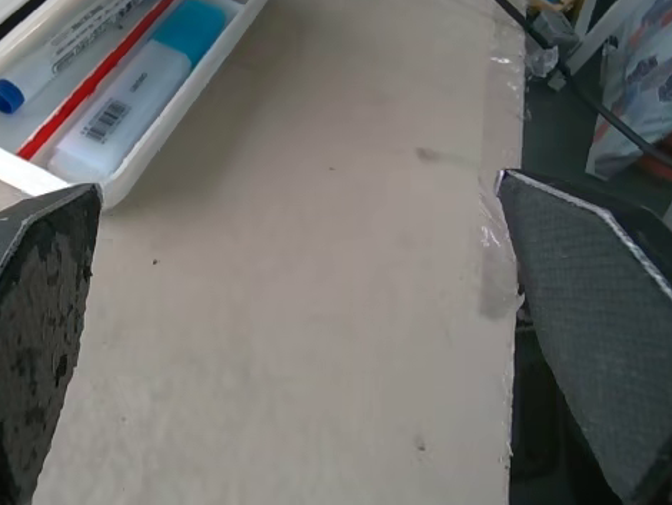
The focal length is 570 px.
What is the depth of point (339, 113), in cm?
27.0
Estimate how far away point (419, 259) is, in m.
0.229
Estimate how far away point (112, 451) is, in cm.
16.3
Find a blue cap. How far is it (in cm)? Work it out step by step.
Position in the image: (195, 26)
Opposite edges: (170, 13), (213, 42)
Size in pixels = √((213 − 170)² + (42 − 13)²) = 52 px
True size ≈ 2.6 cm
Distance = focal length × true size / size in pixels = 570 × 2.6 / 52 = 28.5 cm
